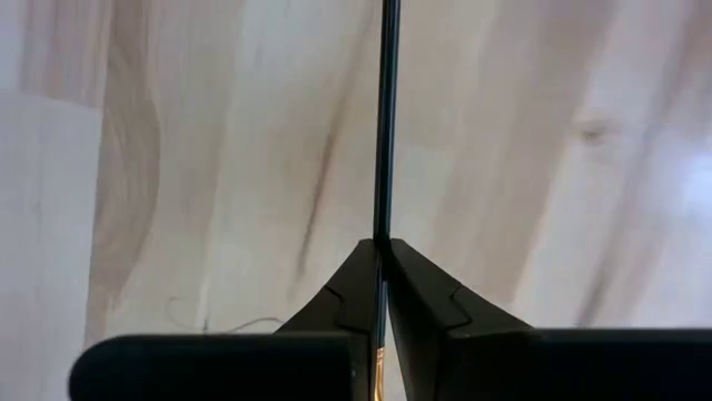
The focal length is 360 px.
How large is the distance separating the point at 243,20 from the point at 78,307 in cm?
14.2

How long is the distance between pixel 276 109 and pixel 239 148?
22mm

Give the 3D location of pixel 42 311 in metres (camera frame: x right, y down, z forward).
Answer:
(-0.137, 0.048, 0.158)

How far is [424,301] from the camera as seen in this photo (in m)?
0.070

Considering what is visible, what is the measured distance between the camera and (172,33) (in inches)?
5.32

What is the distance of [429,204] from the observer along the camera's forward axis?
6.04 inches

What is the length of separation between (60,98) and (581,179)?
8.29 inches

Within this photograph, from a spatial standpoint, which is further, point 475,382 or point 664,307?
point 664,307

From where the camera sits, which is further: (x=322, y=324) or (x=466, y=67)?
(x=466, y=67)

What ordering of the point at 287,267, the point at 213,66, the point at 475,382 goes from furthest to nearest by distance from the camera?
the point at 287,267, the point at 213,66, the point at 475,382

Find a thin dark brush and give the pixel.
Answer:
(386,124)

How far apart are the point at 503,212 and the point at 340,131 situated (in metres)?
0.076

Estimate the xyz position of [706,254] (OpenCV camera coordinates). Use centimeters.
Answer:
(15.9, 2.4, 16.2)

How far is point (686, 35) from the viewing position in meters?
0.140

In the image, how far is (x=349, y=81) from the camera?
143mm

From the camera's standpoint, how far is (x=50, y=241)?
0.151m

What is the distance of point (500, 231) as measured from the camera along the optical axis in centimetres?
15.4

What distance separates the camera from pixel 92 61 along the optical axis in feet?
0.445
